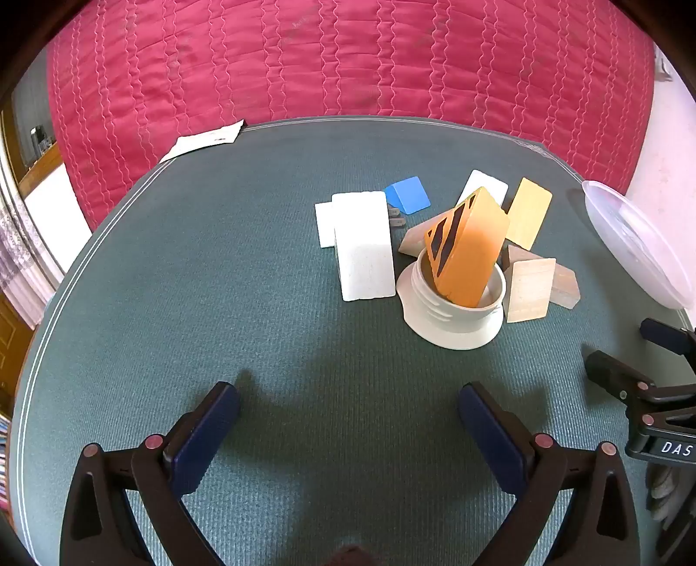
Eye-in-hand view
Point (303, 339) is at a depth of 131 mm.
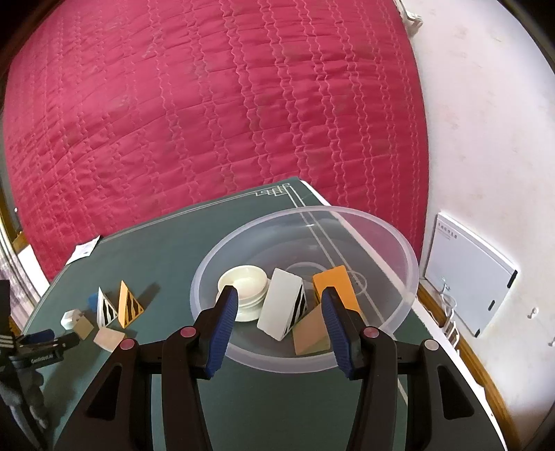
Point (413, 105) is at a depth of 501 mm.
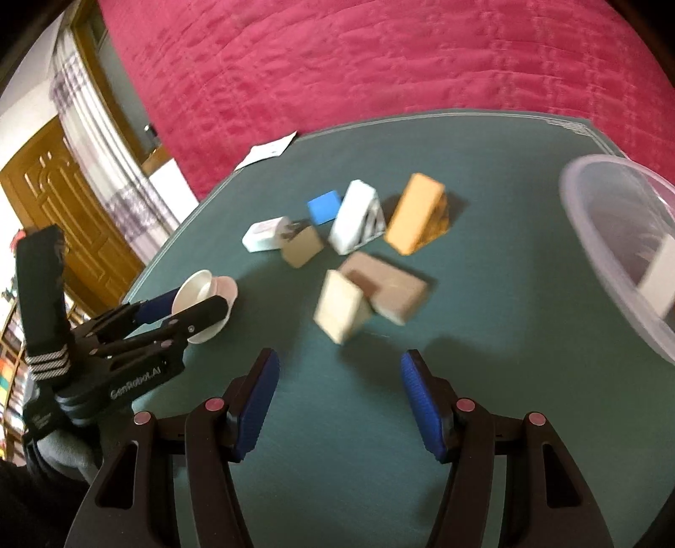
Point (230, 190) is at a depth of 450 mm.
